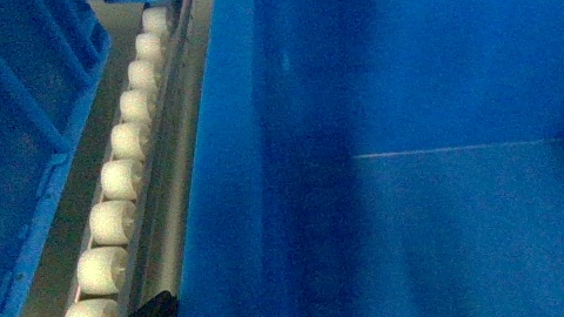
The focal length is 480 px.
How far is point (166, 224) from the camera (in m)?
0.29
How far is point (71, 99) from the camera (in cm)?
35.6
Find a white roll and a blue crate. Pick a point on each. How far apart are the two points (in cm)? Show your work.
White roll: at (112, 217), depth ≈ 30.5 cm
Blue crate: at (454, 141), depth ≈ 31.6 cm
Offset across the image ≈ 22.9 cm
Depth offset = 31.6 − 30.5 = 1.1 cm
Distance = √(offset across the image² + depth offset²) = √(22.9² + 1.1²) = 22.9 cm
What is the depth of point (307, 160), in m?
0.31
